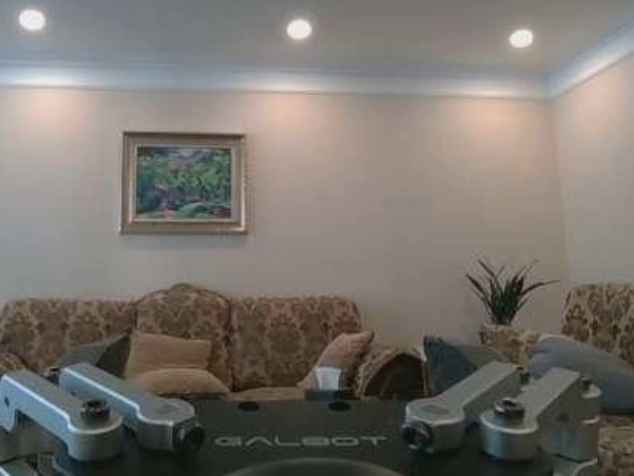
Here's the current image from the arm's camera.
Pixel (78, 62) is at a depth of 3.9 m.
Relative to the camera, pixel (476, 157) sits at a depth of 4.4 m.
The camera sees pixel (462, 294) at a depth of 4.3 m.
